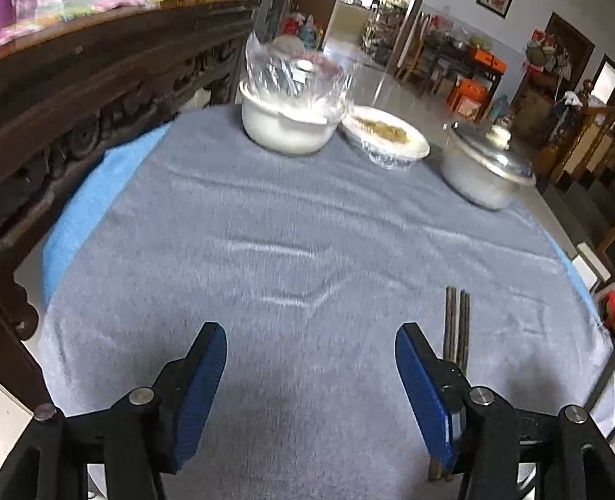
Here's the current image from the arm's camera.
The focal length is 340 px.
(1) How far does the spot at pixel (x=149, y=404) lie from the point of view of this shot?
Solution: ~7.2 cm
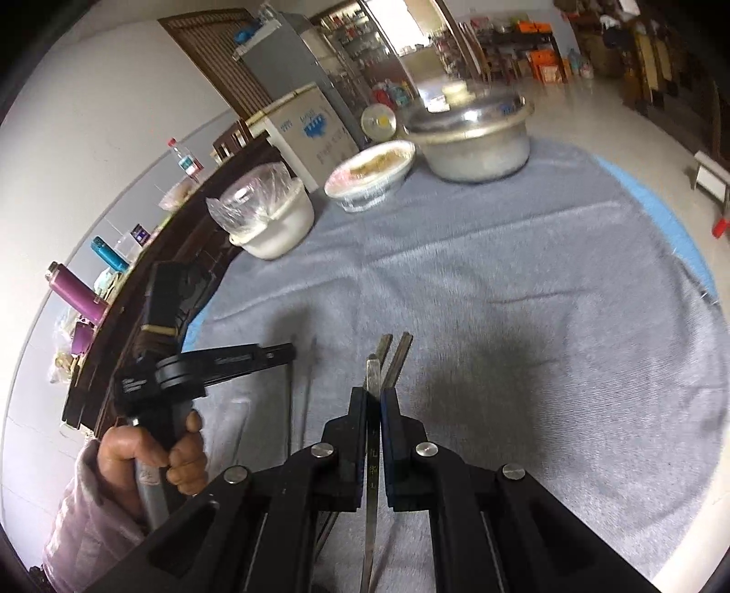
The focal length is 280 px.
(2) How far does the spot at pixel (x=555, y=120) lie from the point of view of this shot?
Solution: ~41.1 cm
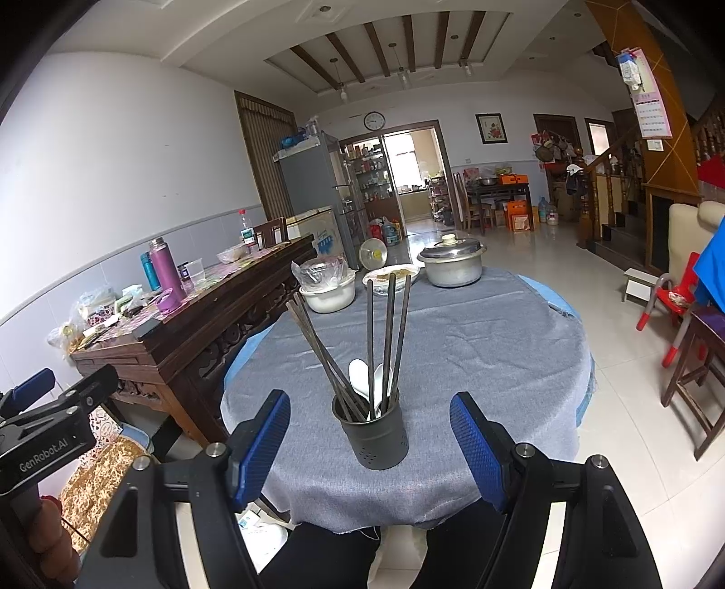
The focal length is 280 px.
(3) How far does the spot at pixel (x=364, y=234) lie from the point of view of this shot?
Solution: ~397.9 cm
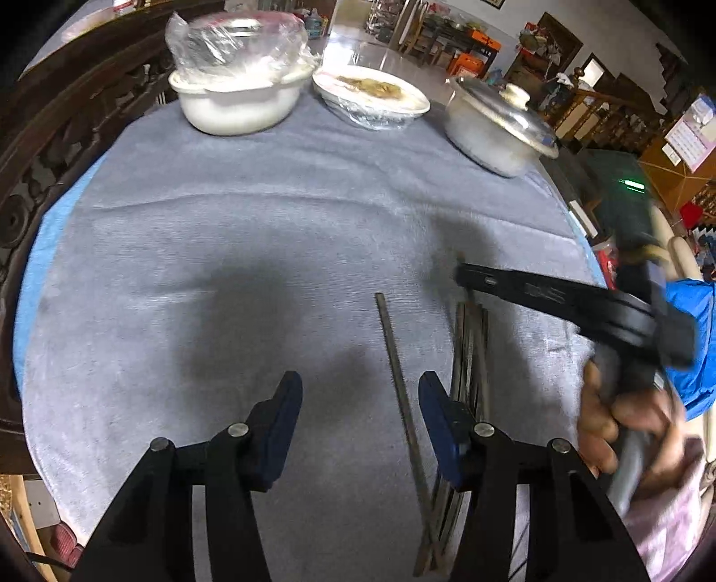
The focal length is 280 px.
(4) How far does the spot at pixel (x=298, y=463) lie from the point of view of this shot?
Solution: ~15.9 cm
